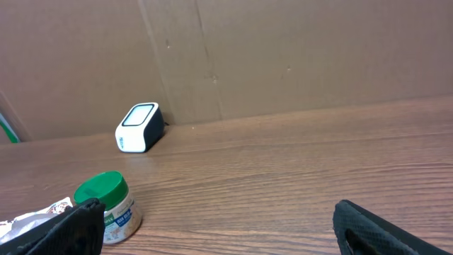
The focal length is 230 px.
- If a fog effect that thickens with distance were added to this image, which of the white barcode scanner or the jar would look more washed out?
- The white barcode scanner
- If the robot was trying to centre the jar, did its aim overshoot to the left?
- No
